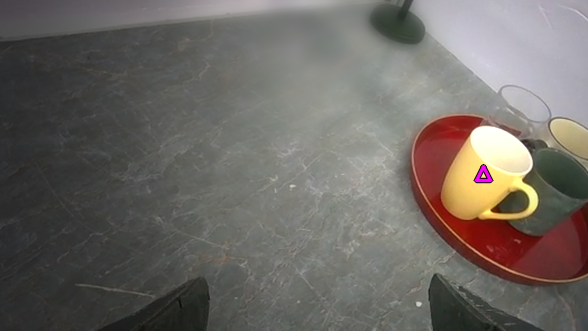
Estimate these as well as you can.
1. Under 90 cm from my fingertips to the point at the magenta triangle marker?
yes
